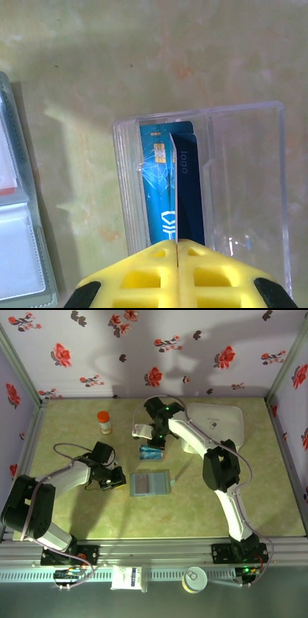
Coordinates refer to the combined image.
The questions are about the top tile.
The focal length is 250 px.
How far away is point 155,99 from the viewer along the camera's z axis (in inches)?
6.57

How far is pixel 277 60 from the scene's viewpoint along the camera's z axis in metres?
0.165

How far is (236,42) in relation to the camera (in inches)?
6.43

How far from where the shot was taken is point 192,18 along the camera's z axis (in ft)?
0.529

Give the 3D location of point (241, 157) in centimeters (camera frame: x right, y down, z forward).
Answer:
(6.1, 0.2, 17.2)

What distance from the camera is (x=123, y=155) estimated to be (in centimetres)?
17.0

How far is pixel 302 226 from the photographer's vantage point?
0.585 ft

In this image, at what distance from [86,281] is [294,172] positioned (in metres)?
0.163

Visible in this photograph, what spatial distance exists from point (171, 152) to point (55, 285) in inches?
5.12

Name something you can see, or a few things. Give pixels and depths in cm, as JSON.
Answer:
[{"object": "light blue card", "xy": [157, 186], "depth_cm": 13.8}, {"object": "tray", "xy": [247, 192], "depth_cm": 17.5}, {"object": "dark blue card", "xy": [191, 186], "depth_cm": 11.3}]

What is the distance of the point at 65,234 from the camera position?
0.577 ft

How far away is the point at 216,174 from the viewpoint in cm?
17.2

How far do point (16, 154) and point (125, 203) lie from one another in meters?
0.075

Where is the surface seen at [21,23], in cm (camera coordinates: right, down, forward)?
(-8.2, -8.1, 16.1)

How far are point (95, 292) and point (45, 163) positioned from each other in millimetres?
128

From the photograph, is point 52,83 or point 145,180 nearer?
point 145,180

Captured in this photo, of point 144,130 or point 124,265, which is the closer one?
point 124,265

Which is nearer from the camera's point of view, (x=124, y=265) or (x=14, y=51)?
(x=124, y=265)
